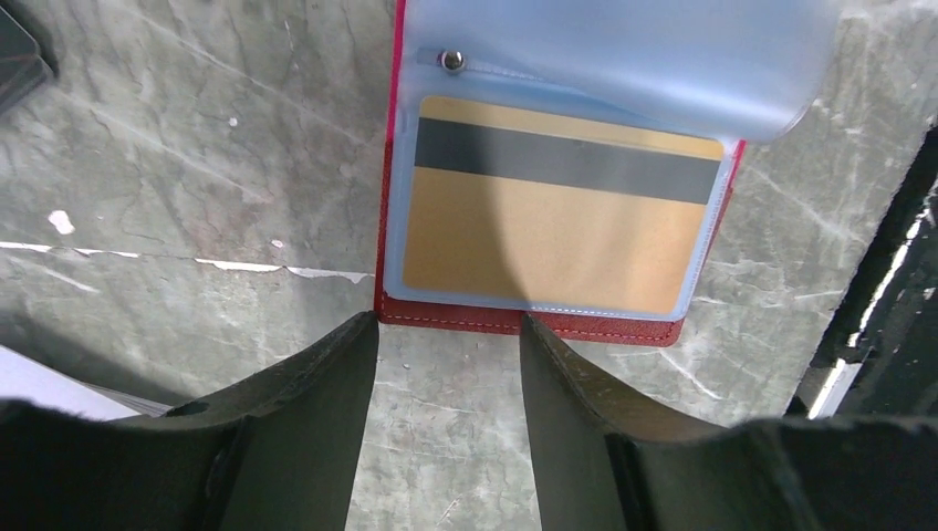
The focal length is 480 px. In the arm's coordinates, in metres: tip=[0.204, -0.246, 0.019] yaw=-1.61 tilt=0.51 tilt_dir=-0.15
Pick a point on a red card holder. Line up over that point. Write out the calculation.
Red card holder: at (398, 312)
Spot straight below the gripper: (448, 319)
Gap right in the image ≈ -0.015 m
Gap up in the image ≈ 0.003 m
Image right, in the arm's axes = (cos(yaw), sin(yaw)) = (cos(-1.61), sin(-1.61)) = (-0.039, -0.999)
Image up, in the arm's axes = (-sin(yaw), cos(yaw)) = (0.999, -0.039)
Move = gap right × image right + gap up × image up = -0.015 × (-0.039, -0.999) + 0.003 × (0.999, -0.039) = (0.004, 0.015) m
New position = tip + move = (0.204, -0.246) + (0.004, 0.015) = (0.208, -0.231) m
Distance to move = √(0.004² + 0.015²) = 0.016 m
Already lined up (within 0.02 m)? 0.016 < 0.02, so yes
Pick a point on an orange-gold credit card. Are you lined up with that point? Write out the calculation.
Orange-gold credit card: at (558, 212)
Spot straight below the gripper: (448, 319)
Gap right in the image ≈ 0.032 m
Gap up in the image ≈ 0.036 m
Image right, in the arm's axes = (cos(yaw), sin(yaw)) = (cos(-1.61), sin(-1.61)) = (-0.039, -0.999)
Image up, in the arm's axes = (-sin(yaw), cos(yaw)) = (0.999, -0.039)
Move = gap right × image right + gap up × image up = 0.032 × (-0.039, -0.999) + 0.036 × (0.999, -0.039) = (0.035, -0.033) m
New position = tip + move = (0.204, -0.246) + (0.035, -0.033) = (0.239, -0.279) m
Distance to move = √(0.035² + (-0.033)²) = 0.048 m
Lined up (within 0.02 m)? 0.048 ≥ 0.02, so no
